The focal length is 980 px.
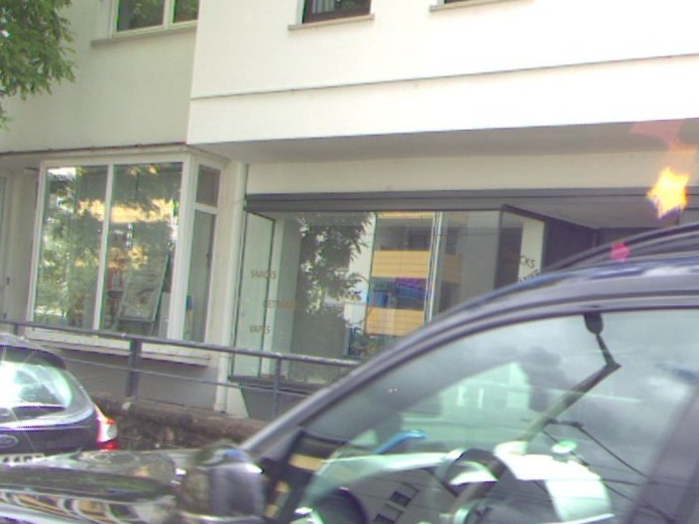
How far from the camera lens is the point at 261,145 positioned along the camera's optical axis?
11302mm

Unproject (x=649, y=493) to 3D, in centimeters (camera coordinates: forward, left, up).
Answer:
(293, -94, -70)

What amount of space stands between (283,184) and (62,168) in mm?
3634

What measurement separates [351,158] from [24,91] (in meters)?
4.25

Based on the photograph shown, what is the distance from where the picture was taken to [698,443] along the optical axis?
4.46ft

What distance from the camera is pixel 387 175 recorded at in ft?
36.4

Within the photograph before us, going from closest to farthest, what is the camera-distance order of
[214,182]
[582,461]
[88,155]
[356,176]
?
1. [582,461]
2. [356,176]
3. [214,182]
4. [88,155]

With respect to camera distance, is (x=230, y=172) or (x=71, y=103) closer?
(x=230, y=172)

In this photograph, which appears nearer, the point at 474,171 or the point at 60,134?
the point at 474,171

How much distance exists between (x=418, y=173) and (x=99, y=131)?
18.7 feet

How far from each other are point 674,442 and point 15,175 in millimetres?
15667

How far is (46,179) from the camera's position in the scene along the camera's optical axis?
14.6 metres

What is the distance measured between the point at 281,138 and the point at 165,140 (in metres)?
3.24

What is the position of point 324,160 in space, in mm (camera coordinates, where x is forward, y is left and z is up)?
(11688, 213, 1069)

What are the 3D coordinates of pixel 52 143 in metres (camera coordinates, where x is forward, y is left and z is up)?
(15.60, 4.06, 1.53)

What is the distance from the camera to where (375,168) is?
1123cm

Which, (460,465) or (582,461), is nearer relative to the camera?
(460,465)

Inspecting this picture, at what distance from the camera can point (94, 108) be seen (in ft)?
49.0

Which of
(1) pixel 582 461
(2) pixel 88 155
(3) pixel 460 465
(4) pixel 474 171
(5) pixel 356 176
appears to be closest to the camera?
(3) pixel 460 465

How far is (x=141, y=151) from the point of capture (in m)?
13.0

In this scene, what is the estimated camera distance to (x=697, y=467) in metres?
1.38

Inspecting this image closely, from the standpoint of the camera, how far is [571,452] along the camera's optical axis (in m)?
3.24

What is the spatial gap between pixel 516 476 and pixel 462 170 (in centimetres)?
841
